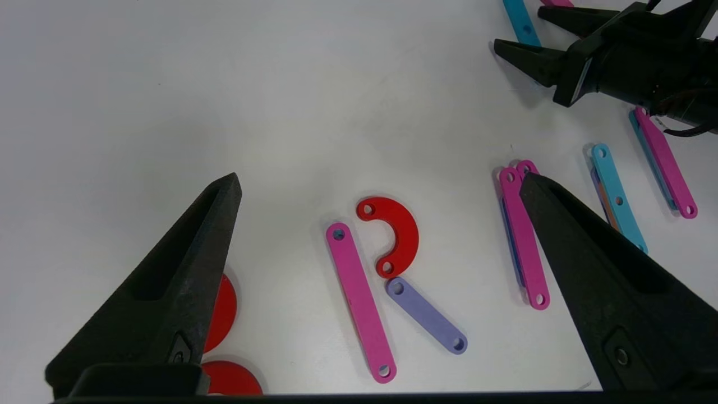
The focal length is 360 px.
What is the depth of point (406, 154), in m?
0.325
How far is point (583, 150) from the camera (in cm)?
36.7
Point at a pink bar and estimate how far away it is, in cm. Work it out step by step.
Position in the image: (348, 262)
Edges: (334, 223), (387, 382)
Span in the image = √((387 − 334)² + (382 − 223)²) = 168 px
Real span ≈ 13.3 cm
Depth = focal length × real span ÷ span in the image = 360 × 13.3 ÷ 168 = 28.5 cm
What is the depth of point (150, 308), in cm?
7.2
